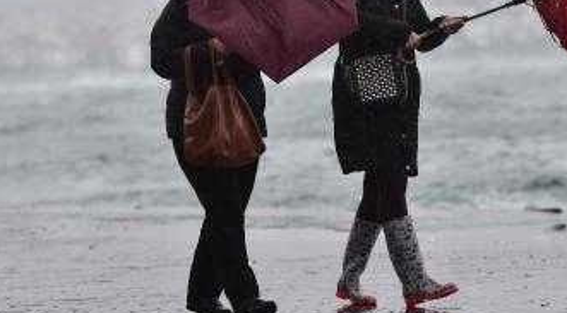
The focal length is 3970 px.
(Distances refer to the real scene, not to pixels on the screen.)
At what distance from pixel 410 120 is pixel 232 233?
907 mm

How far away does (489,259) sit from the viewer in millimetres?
20301

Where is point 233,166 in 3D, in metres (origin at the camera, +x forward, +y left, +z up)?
(14.18, 0.18, -0.04)

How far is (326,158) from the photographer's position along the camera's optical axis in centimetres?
6637

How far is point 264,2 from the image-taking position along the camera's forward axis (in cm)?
1390

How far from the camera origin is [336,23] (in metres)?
13.9

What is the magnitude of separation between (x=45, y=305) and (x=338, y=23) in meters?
3.52

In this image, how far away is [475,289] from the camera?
16930 millimetres

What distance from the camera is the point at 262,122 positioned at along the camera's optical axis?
14.3m

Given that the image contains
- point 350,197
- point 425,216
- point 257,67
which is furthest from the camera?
point 350,197

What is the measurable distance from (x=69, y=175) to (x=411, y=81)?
2163 inches

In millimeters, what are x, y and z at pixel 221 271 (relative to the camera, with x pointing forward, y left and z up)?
(14588, 227, -422)

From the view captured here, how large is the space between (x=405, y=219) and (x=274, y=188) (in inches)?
1292

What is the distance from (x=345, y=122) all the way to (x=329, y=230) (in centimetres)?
1101

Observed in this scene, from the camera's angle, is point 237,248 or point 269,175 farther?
point 269,175

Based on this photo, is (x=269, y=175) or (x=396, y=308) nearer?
(x=396, y=308)

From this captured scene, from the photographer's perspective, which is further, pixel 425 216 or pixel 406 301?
pixel 425 216

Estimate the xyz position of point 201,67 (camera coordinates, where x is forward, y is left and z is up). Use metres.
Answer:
(14.04, 0.29, 0.32)

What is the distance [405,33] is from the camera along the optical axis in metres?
14.7

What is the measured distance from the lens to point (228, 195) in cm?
1444

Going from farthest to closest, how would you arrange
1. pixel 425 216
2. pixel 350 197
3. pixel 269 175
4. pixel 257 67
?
1. pixel 269 175
2. pixel 350 197
3. pixel 425 216
4. pixel 257 67

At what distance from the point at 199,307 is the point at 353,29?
150cm

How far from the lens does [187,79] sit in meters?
14.1
